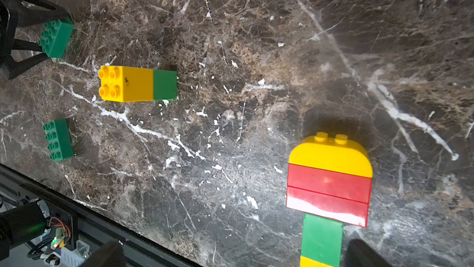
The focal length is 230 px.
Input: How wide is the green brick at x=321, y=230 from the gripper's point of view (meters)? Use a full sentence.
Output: The green brick at x=321, y=230 has a width of 0.032m.
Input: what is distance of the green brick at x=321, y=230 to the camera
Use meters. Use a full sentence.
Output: The depth of the green brick at x=321, y=230 is 0.196m.
